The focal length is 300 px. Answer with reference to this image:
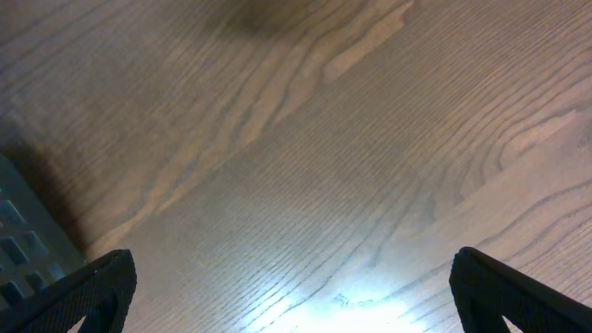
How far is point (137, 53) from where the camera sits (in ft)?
1.020

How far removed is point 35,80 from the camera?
12.37 inches

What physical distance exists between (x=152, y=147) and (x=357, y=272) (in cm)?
25.1

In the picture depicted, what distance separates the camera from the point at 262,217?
1.025 feet

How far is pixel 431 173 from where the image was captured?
12.09 inches

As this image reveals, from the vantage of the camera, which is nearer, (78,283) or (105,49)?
(78,283)

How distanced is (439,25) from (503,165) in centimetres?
15.7

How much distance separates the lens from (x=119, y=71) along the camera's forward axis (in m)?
0.312

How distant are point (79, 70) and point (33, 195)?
13.8 cm

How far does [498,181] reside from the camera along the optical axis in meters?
0.306

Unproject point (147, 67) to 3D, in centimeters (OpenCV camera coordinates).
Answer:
(-15.2, -10.2, 31.1)

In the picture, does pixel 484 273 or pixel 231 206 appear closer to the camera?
pixel 484 273

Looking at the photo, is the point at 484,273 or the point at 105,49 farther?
the point at 105,49

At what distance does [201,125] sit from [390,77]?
0.201m

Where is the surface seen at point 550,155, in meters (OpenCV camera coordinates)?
(0.263, -0.010, 0.304)

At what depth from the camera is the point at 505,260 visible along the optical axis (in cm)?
30.8

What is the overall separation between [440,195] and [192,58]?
0.959 ft

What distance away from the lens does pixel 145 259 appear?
0.317 m

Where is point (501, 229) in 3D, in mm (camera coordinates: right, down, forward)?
(215, 67, 307)

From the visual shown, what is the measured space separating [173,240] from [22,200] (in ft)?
0.495

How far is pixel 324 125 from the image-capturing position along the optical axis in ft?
1.011
